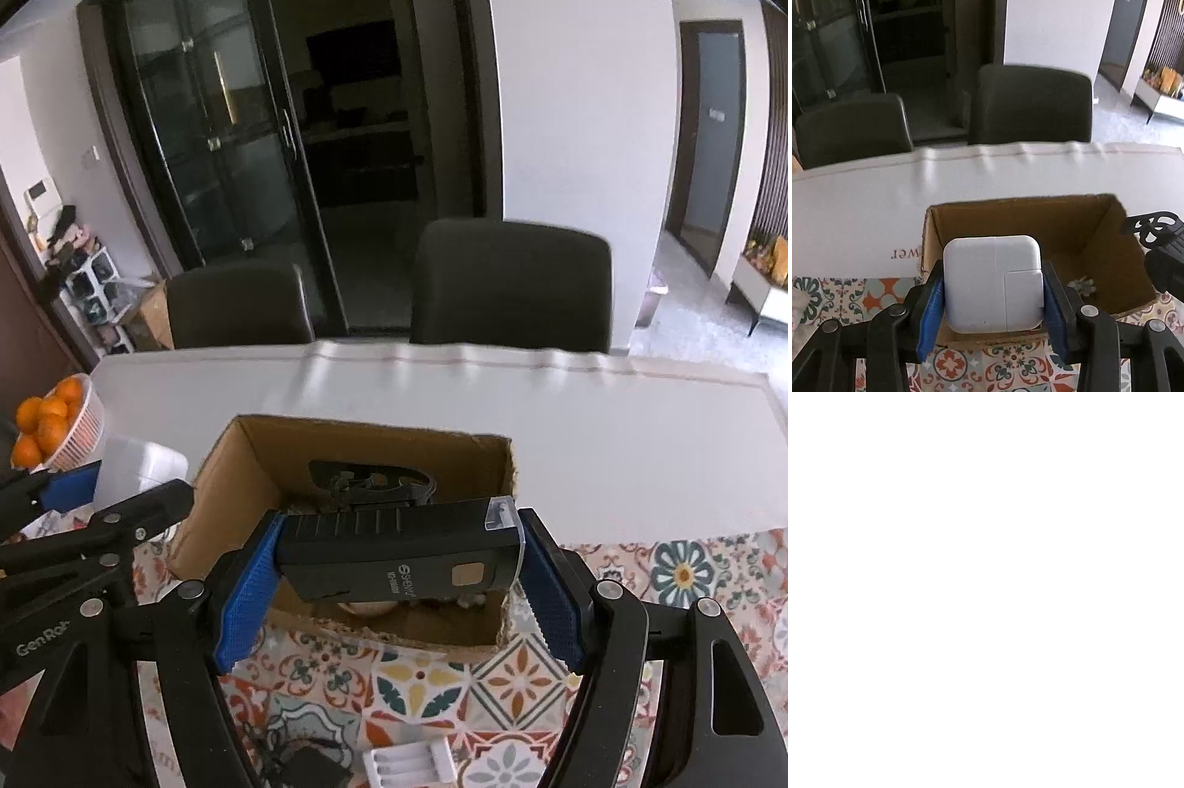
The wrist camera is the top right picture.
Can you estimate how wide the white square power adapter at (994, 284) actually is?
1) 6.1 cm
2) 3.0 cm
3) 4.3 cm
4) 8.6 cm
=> 3
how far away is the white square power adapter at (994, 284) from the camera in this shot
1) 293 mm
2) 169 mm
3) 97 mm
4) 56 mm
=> 3
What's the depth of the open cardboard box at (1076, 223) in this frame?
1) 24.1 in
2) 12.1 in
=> 2
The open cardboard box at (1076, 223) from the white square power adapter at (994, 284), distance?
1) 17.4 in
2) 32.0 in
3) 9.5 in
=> 3
